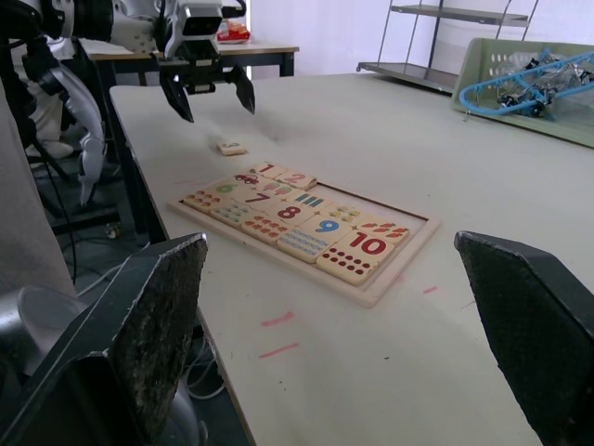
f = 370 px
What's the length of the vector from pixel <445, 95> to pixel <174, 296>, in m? 0.779 m.
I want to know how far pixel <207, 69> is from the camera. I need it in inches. 17.8 in.
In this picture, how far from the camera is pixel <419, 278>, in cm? 23.9 cm.
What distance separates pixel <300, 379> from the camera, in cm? 17.5 cm.
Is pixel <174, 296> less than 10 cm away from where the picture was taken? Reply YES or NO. YES.
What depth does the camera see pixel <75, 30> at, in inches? 16.2 in.
